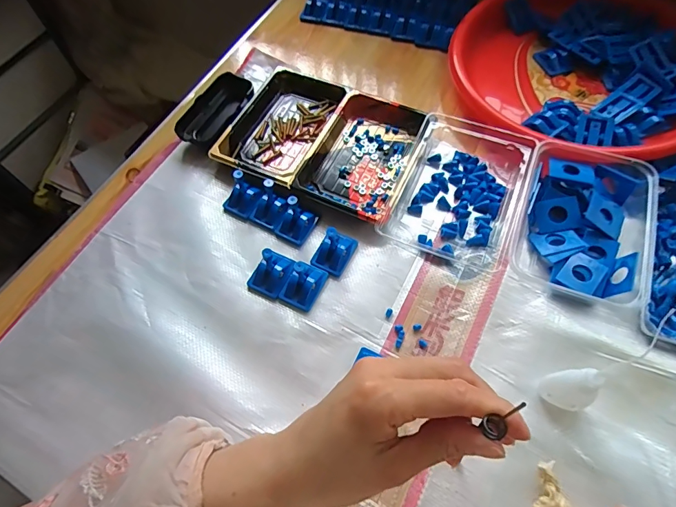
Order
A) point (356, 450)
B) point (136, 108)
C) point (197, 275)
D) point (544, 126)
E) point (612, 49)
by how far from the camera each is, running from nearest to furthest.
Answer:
point (356, 450) → point (197, 275) → point (544, 126) → point (612, 49) → point (136, 108)

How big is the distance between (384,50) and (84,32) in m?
0.911

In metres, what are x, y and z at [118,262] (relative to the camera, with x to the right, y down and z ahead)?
(-0.229, 0.010, 0.432)

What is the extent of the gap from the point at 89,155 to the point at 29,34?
0.966 feet

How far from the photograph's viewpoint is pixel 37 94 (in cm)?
103.2

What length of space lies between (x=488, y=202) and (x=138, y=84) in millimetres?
1032

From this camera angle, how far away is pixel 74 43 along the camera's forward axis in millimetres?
1063

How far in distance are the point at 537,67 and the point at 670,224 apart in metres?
0.259

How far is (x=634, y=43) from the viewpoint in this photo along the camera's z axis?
0.512 metres

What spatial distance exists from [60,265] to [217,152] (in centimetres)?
20.5

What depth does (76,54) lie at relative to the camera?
3.512ft

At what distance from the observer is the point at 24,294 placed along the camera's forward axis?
41.8 centimetres

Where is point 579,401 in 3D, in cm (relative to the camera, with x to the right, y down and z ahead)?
(19.1, 11.8, 33.6)

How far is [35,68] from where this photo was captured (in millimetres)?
1008

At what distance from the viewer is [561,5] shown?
56.5 centimetres

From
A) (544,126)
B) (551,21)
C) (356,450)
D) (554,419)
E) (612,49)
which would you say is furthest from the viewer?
(551,21)

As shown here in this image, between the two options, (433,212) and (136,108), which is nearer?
(433,212)

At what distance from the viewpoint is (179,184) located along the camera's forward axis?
0.482 meters

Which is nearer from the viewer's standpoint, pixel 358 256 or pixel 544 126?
pixel 358 256

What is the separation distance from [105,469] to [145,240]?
0.242 metres

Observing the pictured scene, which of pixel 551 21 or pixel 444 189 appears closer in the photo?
pixel 444 189

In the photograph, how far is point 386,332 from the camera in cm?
38.7

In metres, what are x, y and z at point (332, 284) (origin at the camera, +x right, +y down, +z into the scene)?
(-0.006, 0.030, 0.412)
